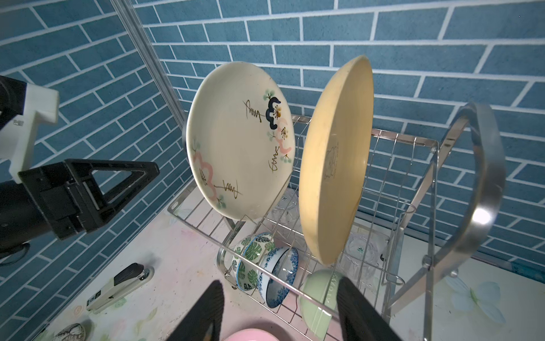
How far would my fingertips travel in a straight line to get to the dish rack at pixel (486,165)? A rough figure will do. roughly 171 mm
